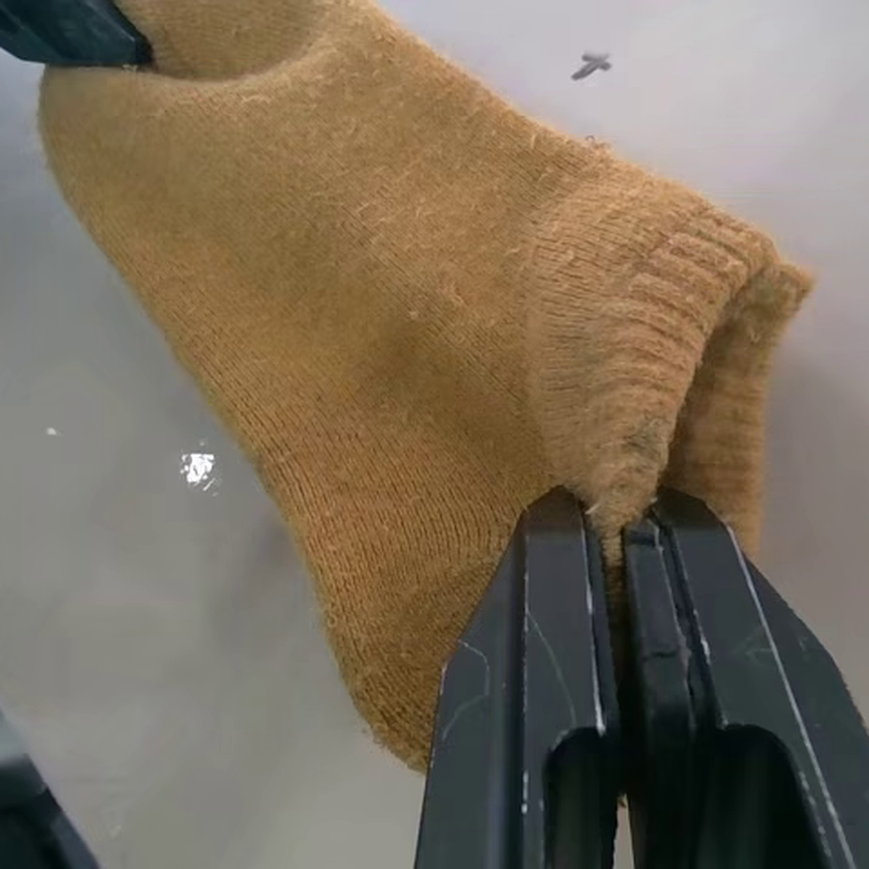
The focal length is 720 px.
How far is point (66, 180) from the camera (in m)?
0.15
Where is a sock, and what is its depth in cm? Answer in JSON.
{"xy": [439, 308], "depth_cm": 11.3}
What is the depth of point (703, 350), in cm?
9.7
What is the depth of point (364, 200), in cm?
12.4
